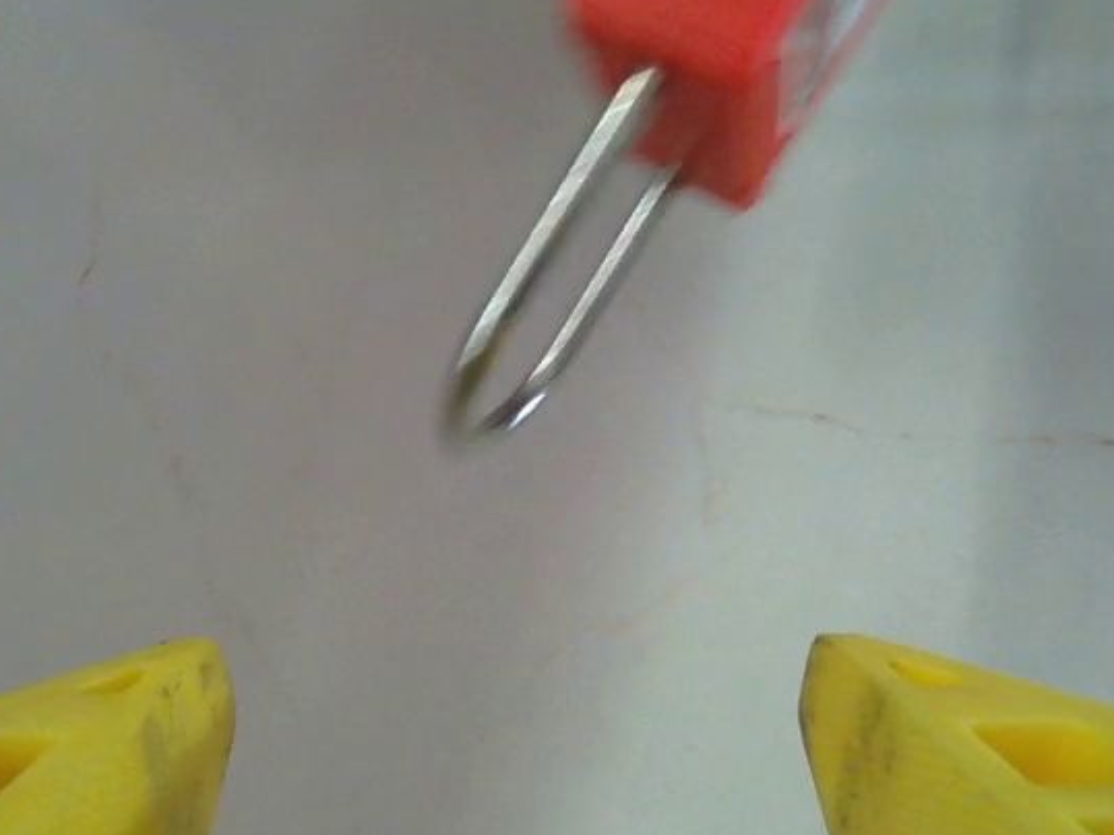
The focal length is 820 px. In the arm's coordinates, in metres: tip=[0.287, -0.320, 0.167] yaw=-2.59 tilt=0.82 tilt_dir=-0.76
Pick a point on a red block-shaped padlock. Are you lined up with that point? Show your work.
Red block-shaped padlock: pixel (728, 9)
Where the gripper would land, going straight down: (655, 671)
Error right in the image ≈ 0.031 m
Error up in the image ≈ 0.056 m
Image right, in the arm's axes = (cos(yaw), sin(yaw)) = (cos(-2.59), sin(-2.59)) = (-0.852, -0.524)
Image up, in the arm's axes = (-sin(yaw), cos(yaw)) = (0.524, -0.852)
Move = error right · image right + error up · image up = 0.031 · (-0.852, -0.524) + 0.056 · (0.524, -0.852) = (0.003, -0.064) m
New position = tip + move = (0.287, -0.320) + (0.003, -0.064) = (0.290, -0.384) m
Length of the move = √(0.003² + (-0.064)²) = 0.064 m
Lined up (within 0.02 m)? 0.064 ≥ 0.02, so no
